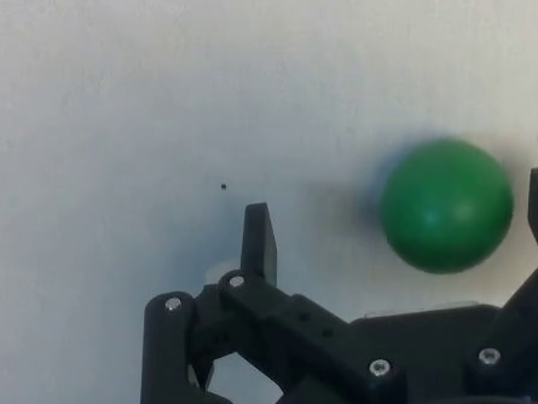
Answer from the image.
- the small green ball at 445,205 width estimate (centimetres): 4
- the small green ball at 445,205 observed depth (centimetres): 23
